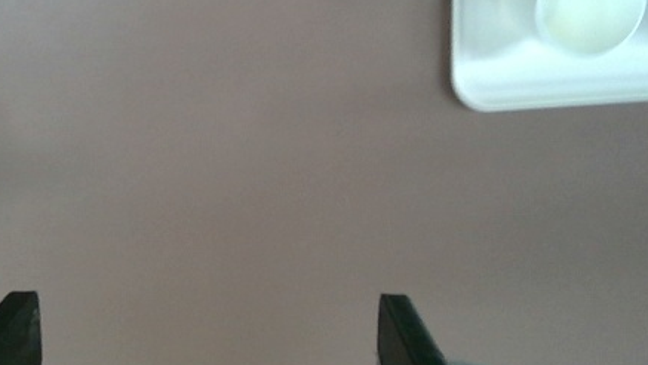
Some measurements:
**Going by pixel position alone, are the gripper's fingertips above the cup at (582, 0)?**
no

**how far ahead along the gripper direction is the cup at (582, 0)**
11.8 in

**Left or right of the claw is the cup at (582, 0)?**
right

